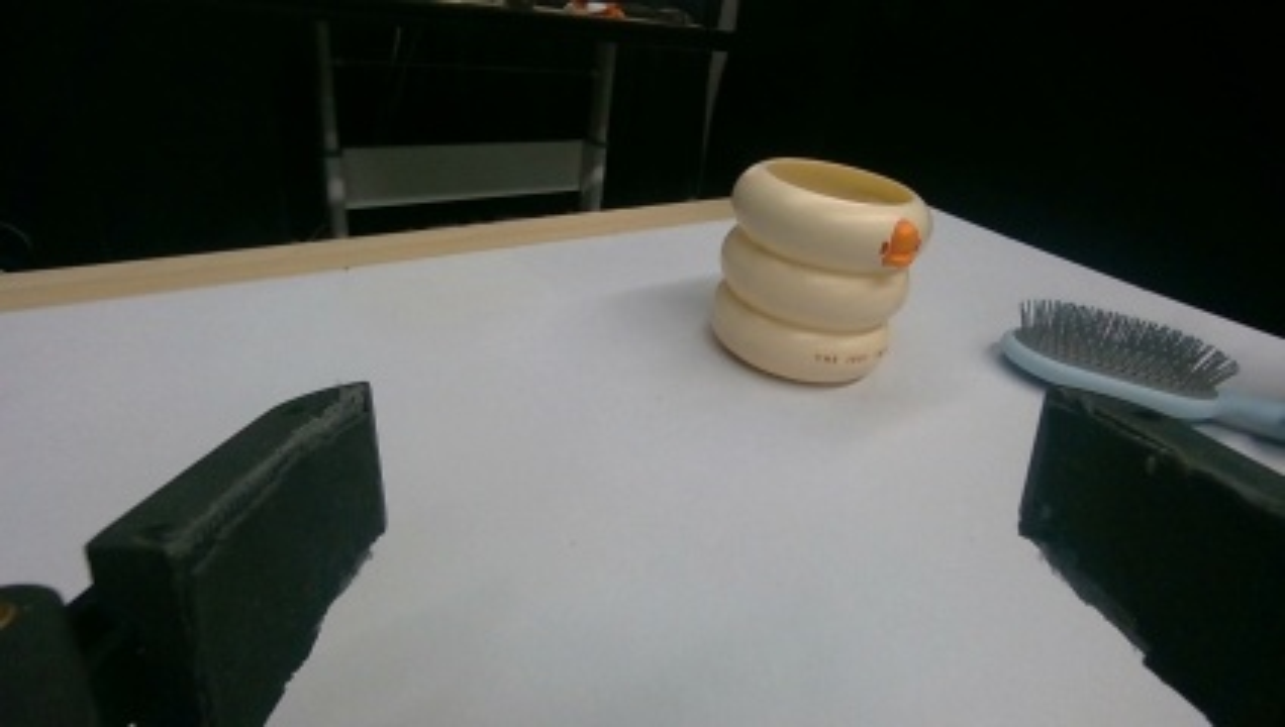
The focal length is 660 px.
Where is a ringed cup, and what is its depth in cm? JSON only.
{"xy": [819, 271], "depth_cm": 32.0}
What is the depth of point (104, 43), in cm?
107.9
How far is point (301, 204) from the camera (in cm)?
155.4
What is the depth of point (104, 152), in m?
1.167
